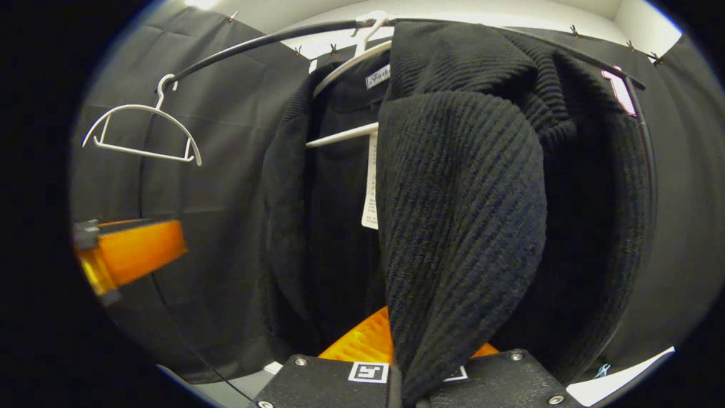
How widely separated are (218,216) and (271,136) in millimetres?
509

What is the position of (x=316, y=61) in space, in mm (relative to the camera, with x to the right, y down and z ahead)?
(-364, -1087, 1270)

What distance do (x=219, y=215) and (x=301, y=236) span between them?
34.15 inches

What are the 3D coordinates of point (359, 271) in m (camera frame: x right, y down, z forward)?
(-0.005, 0.076, 0.220)

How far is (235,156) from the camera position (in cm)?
90.6

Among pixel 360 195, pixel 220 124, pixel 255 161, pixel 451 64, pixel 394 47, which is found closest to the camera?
pixel 451 64

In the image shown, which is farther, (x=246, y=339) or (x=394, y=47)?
(x=246, y=339)

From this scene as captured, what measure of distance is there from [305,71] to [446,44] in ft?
4.92

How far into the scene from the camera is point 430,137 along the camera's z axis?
0.273 ft

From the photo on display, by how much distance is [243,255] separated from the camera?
0.95m

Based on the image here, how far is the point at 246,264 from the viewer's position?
3.151 feet

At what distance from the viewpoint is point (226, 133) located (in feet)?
2.81

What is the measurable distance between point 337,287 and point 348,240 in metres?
0.07

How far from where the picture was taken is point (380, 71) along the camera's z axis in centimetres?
18.9

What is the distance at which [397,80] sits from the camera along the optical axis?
11.9cm

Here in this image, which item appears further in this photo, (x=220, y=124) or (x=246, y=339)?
(x=246, y=339)

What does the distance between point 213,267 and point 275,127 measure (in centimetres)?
84.6

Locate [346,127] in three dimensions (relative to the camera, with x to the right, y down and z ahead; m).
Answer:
(-0.019, -0.091, 0.231)

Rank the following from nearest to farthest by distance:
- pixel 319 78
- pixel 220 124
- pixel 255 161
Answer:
pixel 319 78 → pixel 220 124 → pixel 255 161

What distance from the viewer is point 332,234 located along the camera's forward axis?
0.24m

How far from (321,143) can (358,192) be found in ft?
0.26

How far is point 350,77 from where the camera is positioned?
22.4 cm

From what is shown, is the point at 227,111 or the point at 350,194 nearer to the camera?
the point at 350,194
